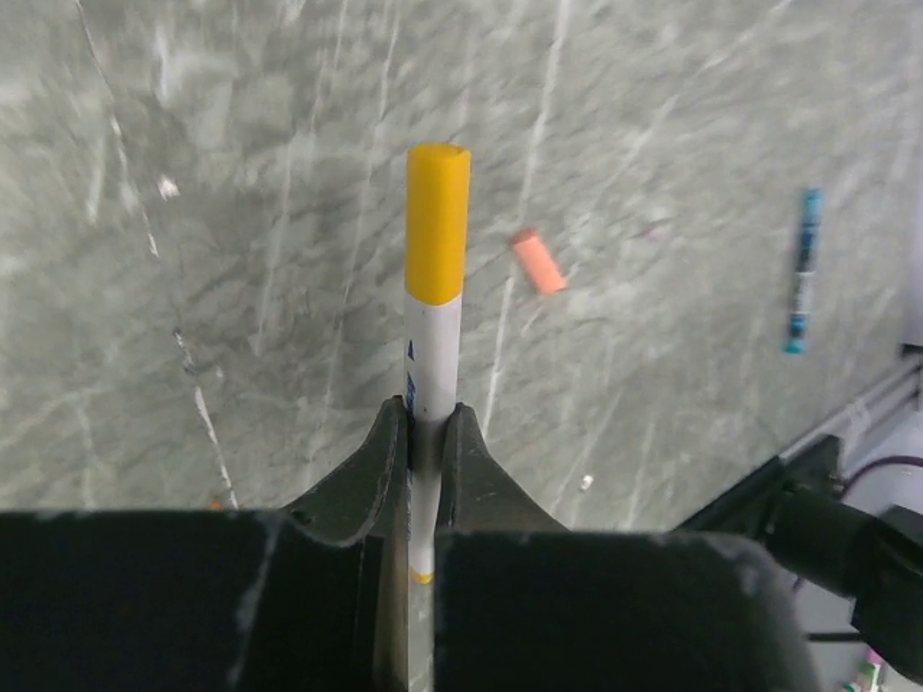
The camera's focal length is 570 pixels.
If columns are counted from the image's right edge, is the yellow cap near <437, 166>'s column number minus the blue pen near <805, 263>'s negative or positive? Positive
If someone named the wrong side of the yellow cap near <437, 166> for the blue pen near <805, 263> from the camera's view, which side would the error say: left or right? Left
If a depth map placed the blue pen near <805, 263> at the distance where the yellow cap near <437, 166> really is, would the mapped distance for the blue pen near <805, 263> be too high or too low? Too low
